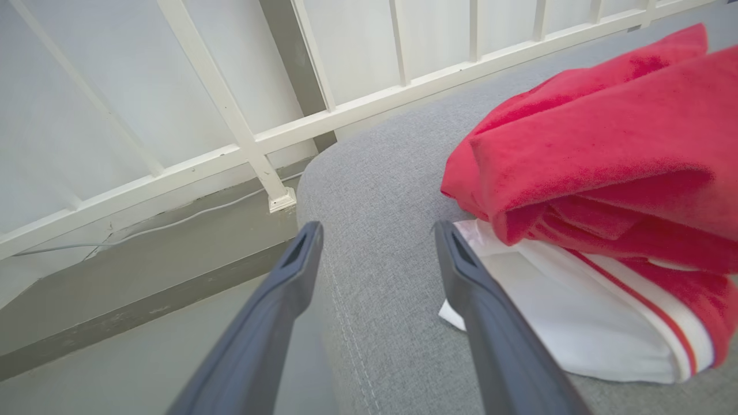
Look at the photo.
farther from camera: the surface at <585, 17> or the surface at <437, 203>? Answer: the surface at <585, 17>
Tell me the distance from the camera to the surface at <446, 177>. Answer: 18.4 cm
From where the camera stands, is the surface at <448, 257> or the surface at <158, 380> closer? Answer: the surface at <448, 257>
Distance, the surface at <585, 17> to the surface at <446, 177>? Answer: 92.4 cm
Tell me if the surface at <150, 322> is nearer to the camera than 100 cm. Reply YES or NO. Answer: YES
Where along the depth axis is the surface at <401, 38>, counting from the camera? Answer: 58.4 cm
